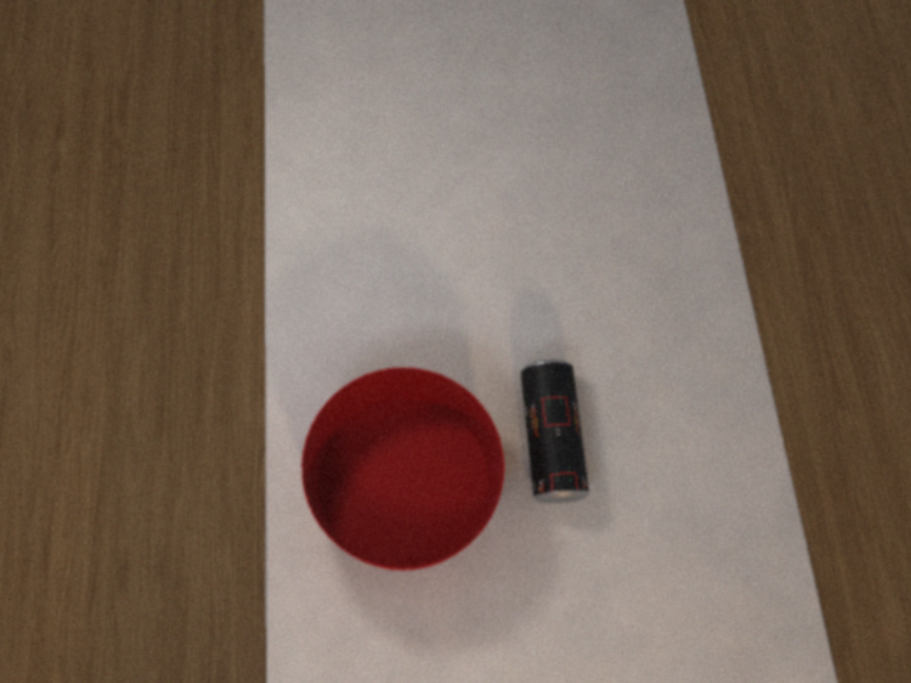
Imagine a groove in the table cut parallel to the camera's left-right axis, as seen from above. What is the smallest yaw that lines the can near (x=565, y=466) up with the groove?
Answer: About 86 deg.
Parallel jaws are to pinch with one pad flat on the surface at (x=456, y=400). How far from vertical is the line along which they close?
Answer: About 87 deg.
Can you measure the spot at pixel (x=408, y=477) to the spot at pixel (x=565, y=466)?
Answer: About 6.0 inches.
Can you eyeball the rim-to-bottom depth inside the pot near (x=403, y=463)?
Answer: About 3.5 inches.
